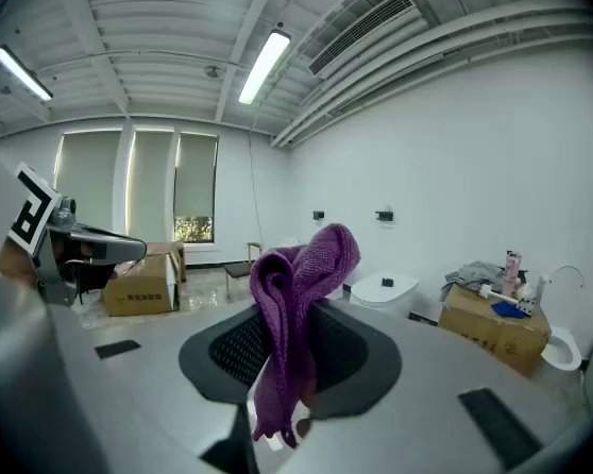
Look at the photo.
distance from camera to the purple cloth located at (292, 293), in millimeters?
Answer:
Around 98 millimeters.
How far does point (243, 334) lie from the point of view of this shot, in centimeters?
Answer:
That's 7.6 centimeters.
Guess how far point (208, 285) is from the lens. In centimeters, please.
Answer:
The depth is 216.7 centimeters.
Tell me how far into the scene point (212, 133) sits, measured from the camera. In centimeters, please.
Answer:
254.2 centimeters or so.
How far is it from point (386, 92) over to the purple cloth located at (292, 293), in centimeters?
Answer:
227.3 centimeters or so.
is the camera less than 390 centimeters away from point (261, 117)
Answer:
Yes
